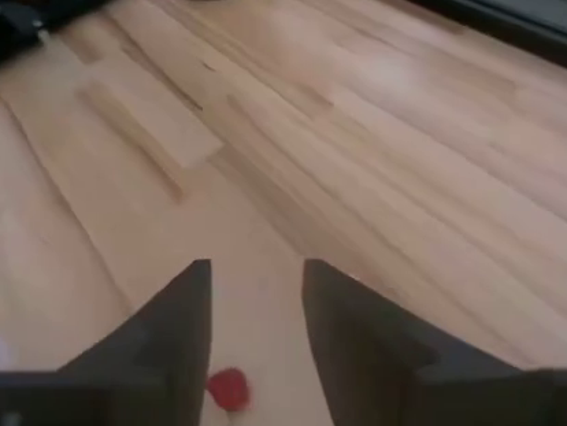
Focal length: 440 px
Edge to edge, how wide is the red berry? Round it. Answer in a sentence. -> It measures about 2 cm.
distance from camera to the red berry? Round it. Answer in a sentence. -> The depth is 26 cm.
